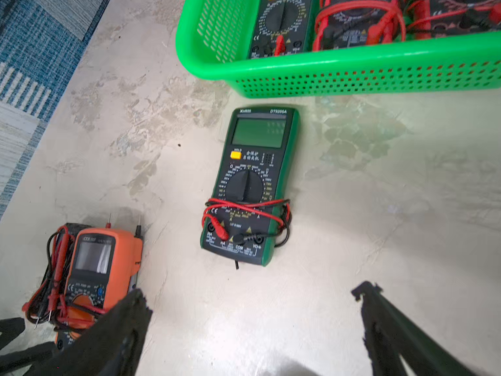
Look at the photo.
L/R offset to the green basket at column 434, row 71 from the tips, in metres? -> 0.159 metres to the right
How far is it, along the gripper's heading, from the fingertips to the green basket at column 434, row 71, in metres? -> Approx. 0.151 metres
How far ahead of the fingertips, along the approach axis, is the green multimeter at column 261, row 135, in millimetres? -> Approx. 192 millimetres
